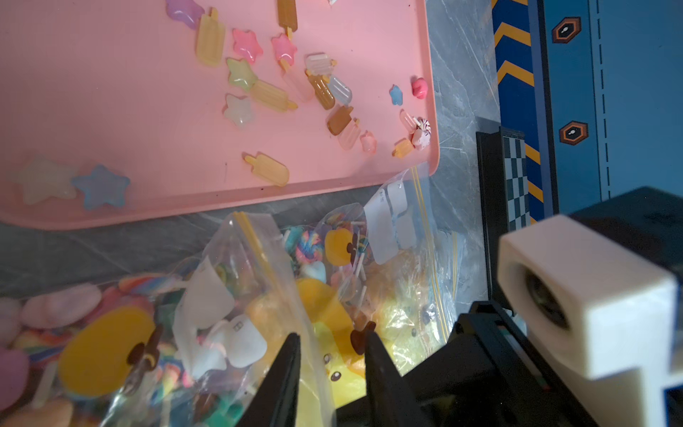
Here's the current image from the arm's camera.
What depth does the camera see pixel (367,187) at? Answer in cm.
25.2 centimeters
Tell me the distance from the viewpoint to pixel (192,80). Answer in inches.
5.9 inches
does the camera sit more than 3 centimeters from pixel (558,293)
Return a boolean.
true
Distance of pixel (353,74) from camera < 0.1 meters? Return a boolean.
false
